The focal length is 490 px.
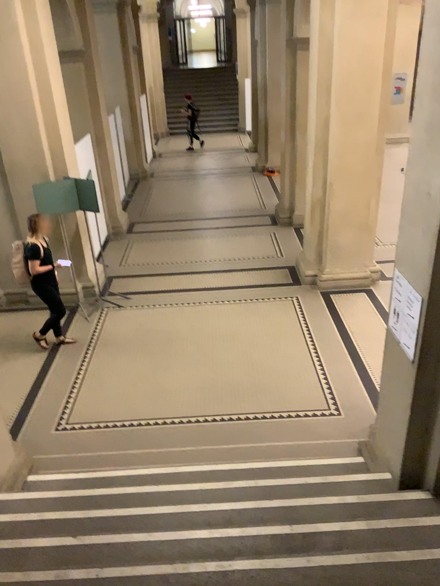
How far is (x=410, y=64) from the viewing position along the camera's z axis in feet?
8.94

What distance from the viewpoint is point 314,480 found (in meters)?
3.52

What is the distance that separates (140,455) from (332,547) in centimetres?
200

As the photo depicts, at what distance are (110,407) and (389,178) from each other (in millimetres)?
3413

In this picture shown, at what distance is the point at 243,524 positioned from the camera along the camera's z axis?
2910mm

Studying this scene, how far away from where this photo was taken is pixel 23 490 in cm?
358

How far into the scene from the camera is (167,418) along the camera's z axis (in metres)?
4.69

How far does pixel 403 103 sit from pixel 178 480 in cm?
295

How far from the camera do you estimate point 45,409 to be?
488 centimetres

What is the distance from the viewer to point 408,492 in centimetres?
325

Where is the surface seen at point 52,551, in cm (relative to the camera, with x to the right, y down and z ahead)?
(-92, 147, 270)

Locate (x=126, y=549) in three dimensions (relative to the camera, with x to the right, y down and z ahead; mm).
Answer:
(-518, 1467, 2719)

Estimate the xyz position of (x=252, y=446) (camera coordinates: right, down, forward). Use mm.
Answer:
(287, 1387, 4230)

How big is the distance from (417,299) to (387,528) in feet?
4.41

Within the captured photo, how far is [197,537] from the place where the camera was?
2789mm

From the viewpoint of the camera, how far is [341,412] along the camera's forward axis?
181 inches

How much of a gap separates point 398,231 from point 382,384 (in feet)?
3.48
